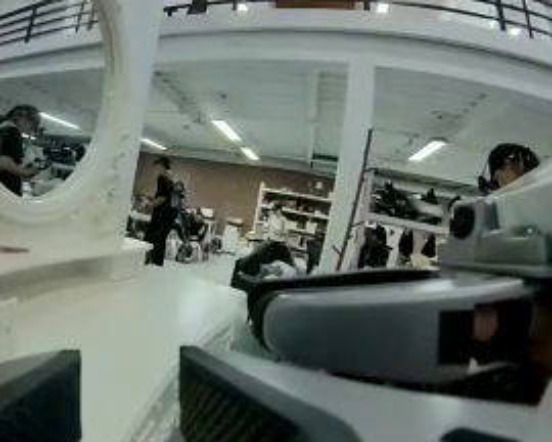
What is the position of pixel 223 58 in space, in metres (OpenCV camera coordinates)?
(-0.402, -1.564, 2.790)

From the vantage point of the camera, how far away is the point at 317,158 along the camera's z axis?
599.9 centimetres

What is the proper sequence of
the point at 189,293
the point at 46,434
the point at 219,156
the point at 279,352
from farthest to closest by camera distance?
1. the point at 219,156
2. the point at 189,293
3. the point at 279,352
4. the point at 46,434

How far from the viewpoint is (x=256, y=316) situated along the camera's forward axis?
0.119 m

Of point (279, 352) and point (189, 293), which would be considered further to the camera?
point (189, 293)

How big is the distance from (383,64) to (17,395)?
122.67 inches

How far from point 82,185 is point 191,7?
3252 mm

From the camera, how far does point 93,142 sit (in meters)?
0.726

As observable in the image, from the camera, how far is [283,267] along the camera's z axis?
2.476 meters

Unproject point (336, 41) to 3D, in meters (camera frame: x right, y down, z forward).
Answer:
(0.629, -1.536, 2.680)

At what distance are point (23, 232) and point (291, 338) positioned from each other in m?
0.635

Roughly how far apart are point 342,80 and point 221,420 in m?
3.786

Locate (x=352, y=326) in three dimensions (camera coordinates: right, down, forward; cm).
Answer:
(2.7, 3.4, 10.9)

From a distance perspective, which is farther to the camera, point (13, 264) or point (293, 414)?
point (13, 264)

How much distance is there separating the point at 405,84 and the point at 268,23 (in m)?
1.424

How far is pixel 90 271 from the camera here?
2.180ft

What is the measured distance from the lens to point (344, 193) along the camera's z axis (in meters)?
2.760

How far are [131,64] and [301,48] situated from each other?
2307 mm

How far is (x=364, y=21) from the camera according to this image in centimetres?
258.6

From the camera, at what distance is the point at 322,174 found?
19.874ft

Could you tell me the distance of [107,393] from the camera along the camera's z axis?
0.315m

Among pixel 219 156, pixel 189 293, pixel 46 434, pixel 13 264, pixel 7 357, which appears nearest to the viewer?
pixel 46 434

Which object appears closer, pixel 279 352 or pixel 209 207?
pixel 279 352
